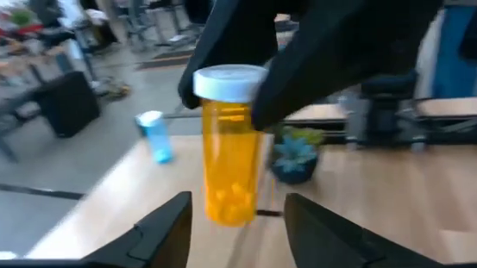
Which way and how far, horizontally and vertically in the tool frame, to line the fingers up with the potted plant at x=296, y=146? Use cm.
Right 10.7 centimeters; down 7.3 centimeters.
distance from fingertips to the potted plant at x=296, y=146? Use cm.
Approximately 33.6 centimeters.
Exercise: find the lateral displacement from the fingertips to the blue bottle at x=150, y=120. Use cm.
Left 9.2 centimeters.
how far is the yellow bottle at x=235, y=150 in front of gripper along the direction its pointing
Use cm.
Approximately 1.5 centimeters.
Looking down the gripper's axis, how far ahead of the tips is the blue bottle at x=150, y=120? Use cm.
Approximately 23.1 centimeters.
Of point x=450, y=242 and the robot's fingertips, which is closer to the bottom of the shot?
Point x=450, y=242.
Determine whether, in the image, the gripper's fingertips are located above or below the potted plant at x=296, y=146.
Below.
